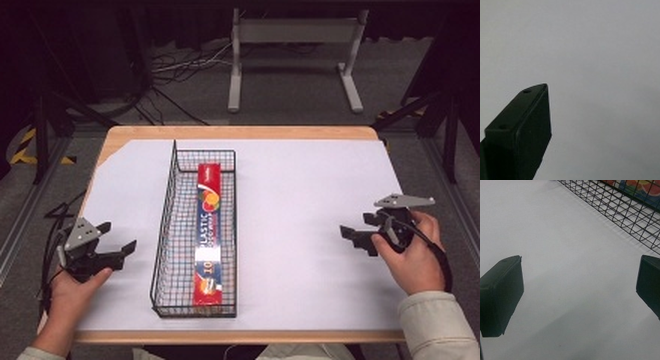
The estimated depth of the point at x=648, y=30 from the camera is 20 cm.
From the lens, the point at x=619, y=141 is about 17 cm away.
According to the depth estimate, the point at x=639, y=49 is 20 cm from the camera.
